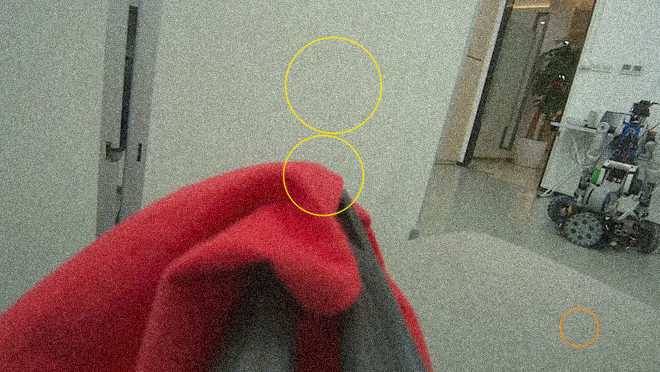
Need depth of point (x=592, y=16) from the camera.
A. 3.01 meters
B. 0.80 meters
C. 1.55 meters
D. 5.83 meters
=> A.
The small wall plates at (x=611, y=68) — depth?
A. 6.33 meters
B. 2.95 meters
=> B.
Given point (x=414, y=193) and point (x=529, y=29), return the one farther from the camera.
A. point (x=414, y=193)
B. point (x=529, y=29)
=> B.
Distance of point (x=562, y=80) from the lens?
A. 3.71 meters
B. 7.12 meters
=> A.
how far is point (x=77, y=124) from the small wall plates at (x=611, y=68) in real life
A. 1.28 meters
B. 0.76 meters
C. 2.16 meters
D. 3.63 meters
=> D.
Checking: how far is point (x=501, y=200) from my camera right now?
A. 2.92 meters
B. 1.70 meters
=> A.
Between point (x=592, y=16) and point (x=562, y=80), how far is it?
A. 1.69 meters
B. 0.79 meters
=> B.
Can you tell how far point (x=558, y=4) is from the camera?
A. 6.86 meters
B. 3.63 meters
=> B.
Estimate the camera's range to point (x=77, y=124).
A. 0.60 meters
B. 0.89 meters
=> A.
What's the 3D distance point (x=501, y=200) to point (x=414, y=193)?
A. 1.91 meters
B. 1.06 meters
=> A.
